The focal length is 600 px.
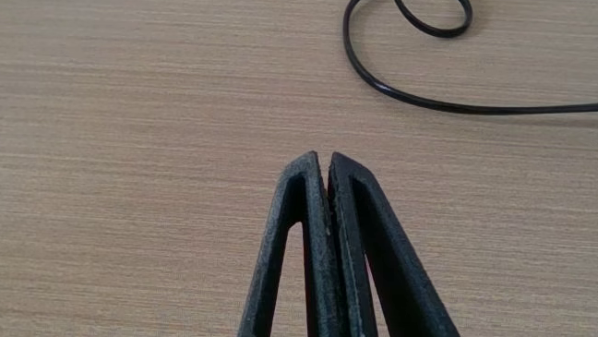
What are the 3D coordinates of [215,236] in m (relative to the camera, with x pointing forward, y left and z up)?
(0.233, 0.033, -0.027)

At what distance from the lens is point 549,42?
33.8 centimetres

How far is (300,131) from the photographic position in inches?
10.98

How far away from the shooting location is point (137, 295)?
21.2 cm

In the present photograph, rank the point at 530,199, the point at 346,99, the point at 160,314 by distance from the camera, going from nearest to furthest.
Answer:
the point at 160,314
the point at 530,199
the point at 346,99

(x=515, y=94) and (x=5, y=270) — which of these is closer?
(x=5, y=270)

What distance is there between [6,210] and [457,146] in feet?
0.641

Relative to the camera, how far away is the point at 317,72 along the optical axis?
1.017 ft

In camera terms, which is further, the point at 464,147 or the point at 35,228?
the point at 464,147

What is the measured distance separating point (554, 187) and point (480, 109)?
0.052 metres

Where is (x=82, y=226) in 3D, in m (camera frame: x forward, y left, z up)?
(0.233, 0.086, -0.023)

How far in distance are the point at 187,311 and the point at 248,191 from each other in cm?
6.1

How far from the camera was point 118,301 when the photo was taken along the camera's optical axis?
0.689 feet

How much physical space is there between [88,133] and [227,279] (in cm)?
10.5

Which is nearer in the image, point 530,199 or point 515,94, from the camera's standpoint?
point 530,199

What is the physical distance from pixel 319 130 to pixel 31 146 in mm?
130

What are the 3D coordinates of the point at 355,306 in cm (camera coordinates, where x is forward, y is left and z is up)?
(8.7, -0.8, -2.0)

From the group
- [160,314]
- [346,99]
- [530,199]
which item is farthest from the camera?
[346,99]

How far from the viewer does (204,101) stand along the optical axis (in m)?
0.291

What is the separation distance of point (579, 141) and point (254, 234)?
0.158 m

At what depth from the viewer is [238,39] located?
328 mm

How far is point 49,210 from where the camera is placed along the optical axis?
0.238 metres

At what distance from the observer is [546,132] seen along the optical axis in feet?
0.935
